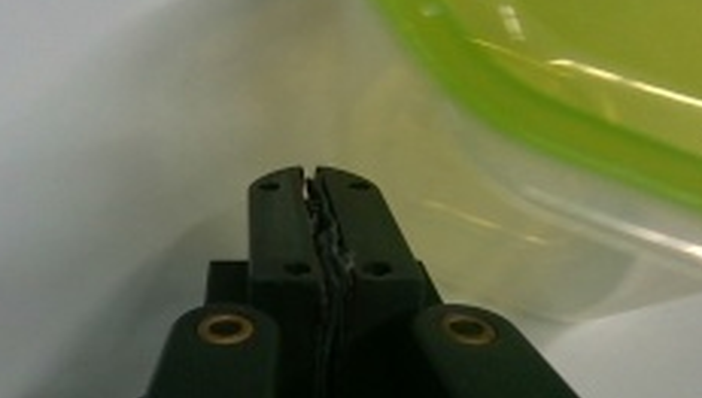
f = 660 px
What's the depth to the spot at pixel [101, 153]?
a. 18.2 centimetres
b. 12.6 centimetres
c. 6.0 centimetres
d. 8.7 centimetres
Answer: b. 12.6 centimetres
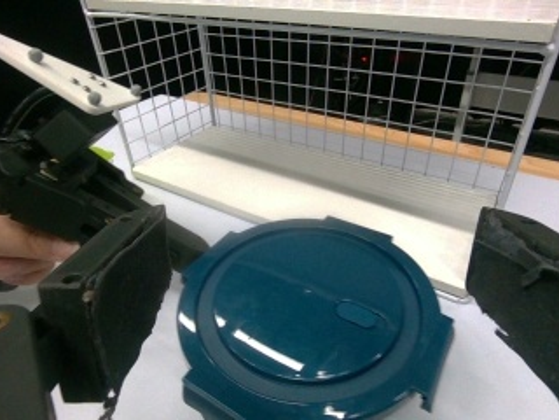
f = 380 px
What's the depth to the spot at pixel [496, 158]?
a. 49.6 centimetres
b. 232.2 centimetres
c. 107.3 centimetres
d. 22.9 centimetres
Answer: a. 49.6 centimetres
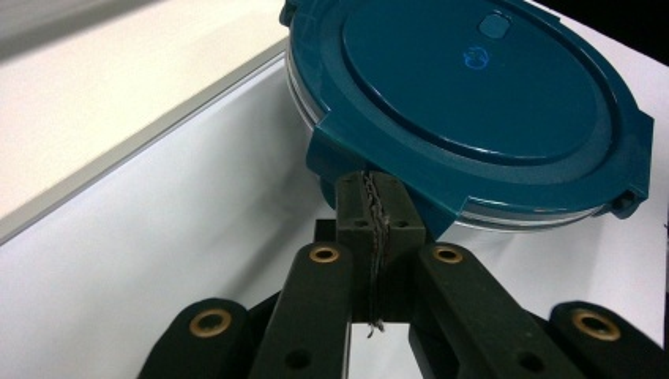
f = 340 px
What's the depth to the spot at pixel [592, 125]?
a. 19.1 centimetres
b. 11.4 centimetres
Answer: b. 11.4 centimetres
